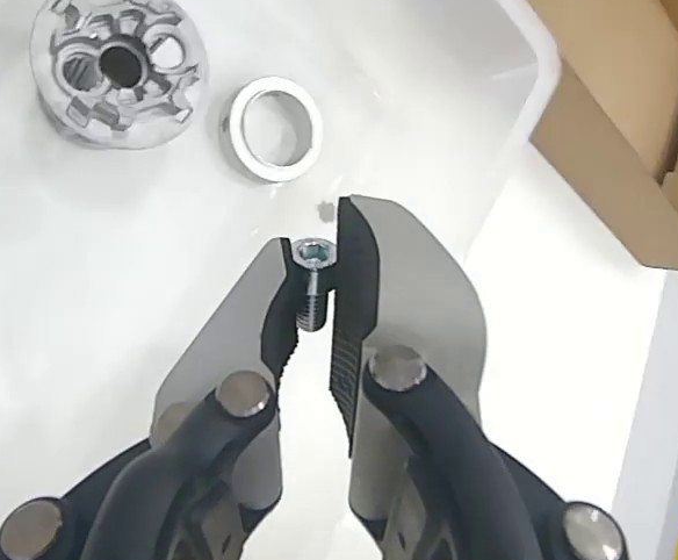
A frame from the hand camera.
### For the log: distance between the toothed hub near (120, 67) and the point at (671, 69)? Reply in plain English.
Straight-line distance, the toothed hub near (120, 67) to the point at (671, 69): 0.478 m.

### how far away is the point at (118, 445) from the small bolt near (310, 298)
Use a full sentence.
A straight line from the small bolt near (310, 298) to the point at (118, 445) would be 0.173 m long.

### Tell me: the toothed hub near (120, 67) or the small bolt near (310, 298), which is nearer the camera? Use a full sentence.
In this photo, of the toothed hub near (120, 67) and the small bolt near (310, 298), the one closer to the camera is the small bolt.

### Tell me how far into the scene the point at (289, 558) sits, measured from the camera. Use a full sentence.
The point at (289, 558) lies at roughly 0.194 m from the camera.

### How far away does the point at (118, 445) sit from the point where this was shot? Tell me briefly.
The depth of the point at (118, 445) is 0.247 m.

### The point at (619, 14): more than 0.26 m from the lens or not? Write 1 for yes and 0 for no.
1

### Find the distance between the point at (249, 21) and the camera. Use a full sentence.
The range from the camera to the point at (249, 21) is 0.252 m.

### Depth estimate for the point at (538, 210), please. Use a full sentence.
The z-distance from the camera to the point at (538, 210) is 0.387 m.

